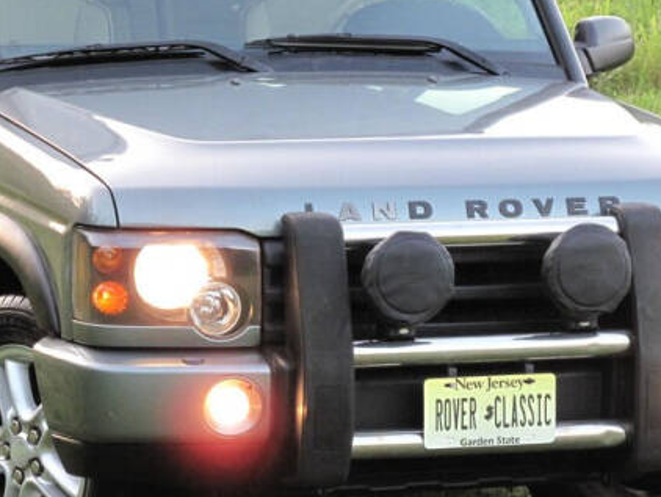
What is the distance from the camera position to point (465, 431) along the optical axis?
16.7ft

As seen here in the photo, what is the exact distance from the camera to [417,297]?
16.1ft

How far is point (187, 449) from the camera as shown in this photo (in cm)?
496

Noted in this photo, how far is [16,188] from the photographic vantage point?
210 inches

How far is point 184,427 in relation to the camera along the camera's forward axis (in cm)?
493

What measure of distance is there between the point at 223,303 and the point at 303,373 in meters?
0.27

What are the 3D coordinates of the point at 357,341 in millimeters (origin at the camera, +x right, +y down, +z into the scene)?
(63, 213, 5014)

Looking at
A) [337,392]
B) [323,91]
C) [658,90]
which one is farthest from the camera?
[658,90]

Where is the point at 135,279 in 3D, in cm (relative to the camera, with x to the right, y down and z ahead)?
(-44, 7, 494)

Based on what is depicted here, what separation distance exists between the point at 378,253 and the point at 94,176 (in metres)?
0.69

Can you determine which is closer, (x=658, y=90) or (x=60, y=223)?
(x=60, y=223)

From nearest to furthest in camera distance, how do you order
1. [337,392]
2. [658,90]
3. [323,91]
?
1. [337,392]
2. [323,91]
3. [658,90]

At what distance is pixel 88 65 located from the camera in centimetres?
597

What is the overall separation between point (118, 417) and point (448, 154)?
1015 mm

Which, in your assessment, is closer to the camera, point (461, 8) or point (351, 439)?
point (351, 439)

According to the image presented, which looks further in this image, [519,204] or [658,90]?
[658,90]

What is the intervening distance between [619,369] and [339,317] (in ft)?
2.45

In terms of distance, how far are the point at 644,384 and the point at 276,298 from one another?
0.89 meters

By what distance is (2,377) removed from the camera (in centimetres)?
550

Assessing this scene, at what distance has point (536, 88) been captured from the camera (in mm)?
6103

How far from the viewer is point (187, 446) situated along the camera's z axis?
495 cm

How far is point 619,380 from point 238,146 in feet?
3.48

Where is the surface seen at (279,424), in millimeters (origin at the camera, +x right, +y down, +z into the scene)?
(-116, 399, 4954)
